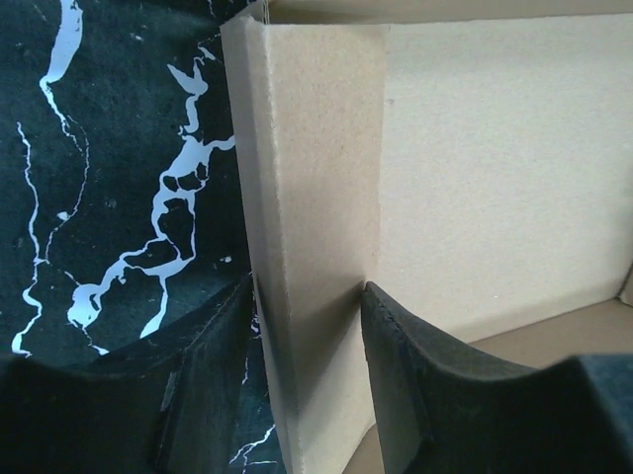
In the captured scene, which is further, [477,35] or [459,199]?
[459,199]

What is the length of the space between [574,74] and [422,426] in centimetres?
18.5

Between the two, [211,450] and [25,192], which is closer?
[211,450]

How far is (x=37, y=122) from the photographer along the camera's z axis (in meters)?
0.120

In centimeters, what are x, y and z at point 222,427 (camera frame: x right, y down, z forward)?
(-2.3, 5.0, 10.2)

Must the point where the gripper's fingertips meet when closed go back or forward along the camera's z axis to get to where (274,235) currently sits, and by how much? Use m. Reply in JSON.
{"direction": "back", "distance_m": 0.029}

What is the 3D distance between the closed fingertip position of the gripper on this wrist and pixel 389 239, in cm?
5.3

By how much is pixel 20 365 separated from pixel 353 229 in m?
0.116

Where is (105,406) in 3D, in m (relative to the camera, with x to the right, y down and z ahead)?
(-0.026, 0.021, 0.048)

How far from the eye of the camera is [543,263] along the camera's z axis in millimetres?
226

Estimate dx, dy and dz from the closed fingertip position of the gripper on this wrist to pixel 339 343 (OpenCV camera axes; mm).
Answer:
(14, 23, 6)

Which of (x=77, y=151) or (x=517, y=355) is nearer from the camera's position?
(x=77, y=151)

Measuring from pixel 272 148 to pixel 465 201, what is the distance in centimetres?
11.7

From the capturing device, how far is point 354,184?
138mm

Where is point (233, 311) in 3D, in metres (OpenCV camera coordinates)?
(-0.023, 0.022, 0.116)

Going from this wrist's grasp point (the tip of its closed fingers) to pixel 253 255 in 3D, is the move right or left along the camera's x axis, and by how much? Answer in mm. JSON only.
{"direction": "left", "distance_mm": 19}

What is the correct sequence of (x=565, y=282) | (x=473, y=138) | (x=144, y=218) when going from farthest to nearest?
(x=565, y=282)
(x=473, y=138)
(x=144, y=218)

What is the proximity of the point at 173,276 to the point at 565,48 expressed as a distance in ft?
0.644

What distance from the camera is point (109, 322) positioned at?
0.157 m

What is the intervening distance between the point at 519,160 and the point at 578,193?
52mm

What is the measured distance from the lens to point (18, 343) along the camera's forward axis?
0.487 feet

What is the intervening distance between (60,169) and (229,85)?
0.063m

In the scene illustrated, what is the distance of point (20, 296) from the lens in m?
0.141

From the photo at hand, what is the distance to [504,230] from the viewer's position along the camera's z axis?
0.204 meters

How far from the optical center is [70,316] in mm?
151

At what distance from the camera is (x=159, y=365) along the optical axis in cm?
6.8

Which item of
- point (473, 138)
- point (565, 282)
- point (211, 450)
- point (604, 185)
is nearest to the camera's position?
point (211, 450)
